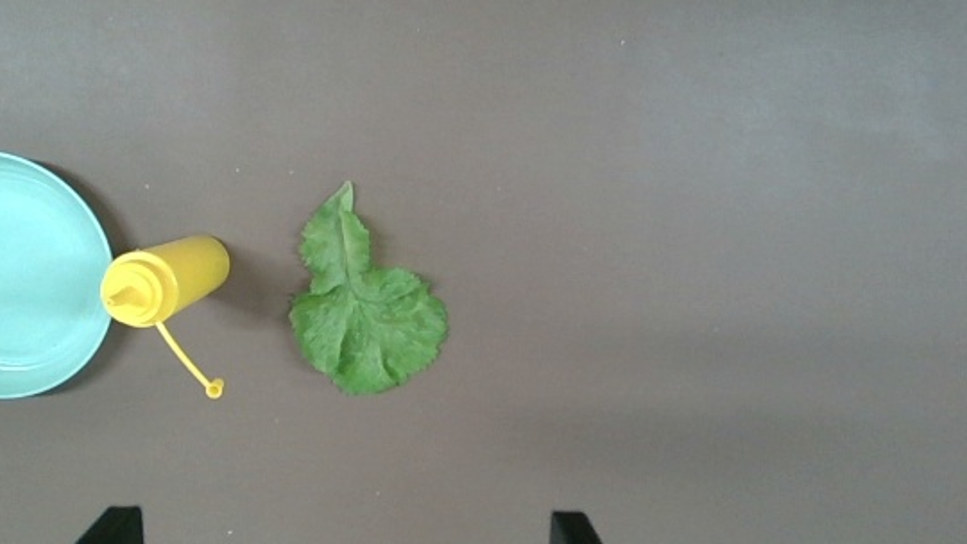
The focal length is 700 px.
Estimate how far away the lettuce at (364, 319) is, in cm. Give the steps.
Real size ≈ 14.6 cm
Endpoints: (301, 235), (409, 378)
Size in pixels = √((409 - 301)² + (378 - 235)²) = 179 px
Distance = focal length × real size / size in pixels = 700 × 14.6 / 179 = 57.1 cm
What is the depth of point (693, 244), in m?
0.556
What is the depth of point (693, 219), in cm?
55.3
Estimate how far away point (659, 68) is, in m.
0.534
